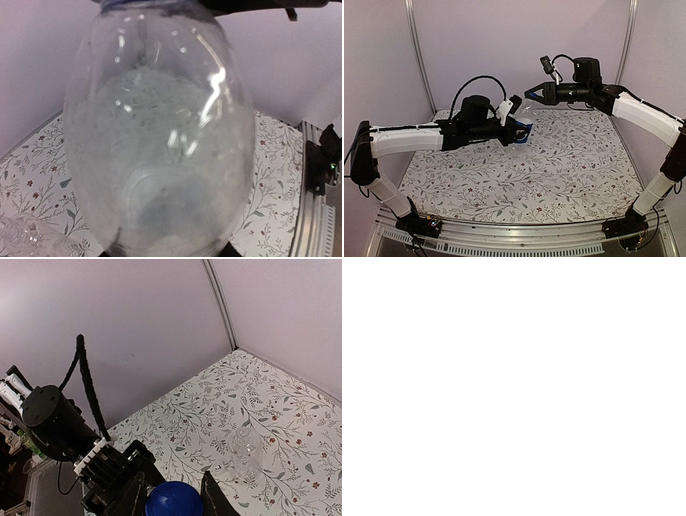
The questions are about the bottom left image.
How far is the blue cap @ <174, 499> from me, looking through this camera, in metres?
0.077
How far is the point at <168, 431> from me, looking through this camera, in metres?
0.605
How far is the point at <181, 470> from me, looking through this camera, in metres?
0.472
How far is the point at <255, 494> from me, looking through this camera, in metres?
0.339
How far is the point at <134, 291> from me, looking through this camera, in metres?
0.587
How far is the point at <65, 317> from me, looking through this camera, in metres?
0.533
